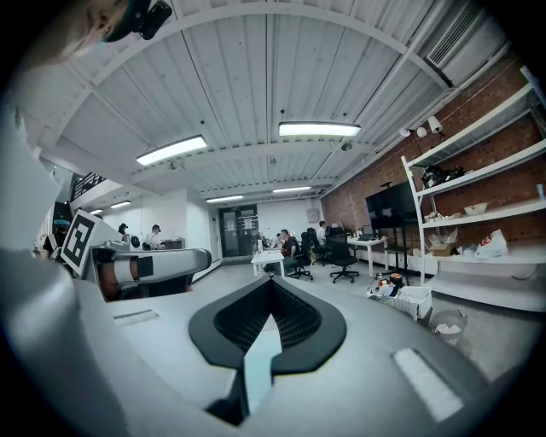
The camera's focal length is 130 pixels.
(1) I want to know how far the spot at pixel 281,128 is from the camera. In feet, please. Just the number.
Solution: 4.8
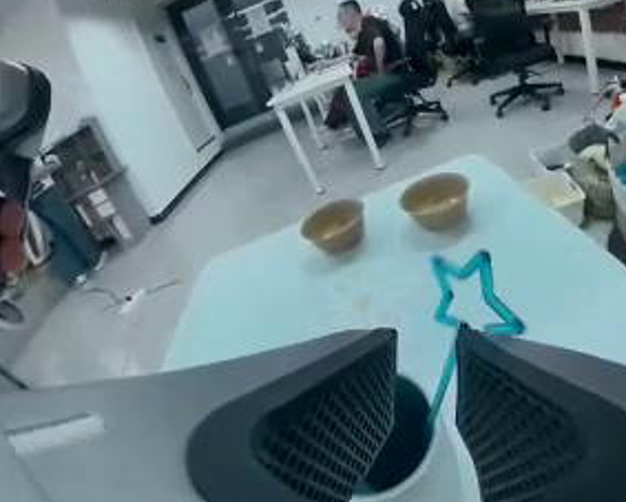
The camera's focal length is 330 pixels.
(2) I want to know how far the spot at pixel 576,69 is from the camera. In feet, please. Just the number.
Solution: 7.1
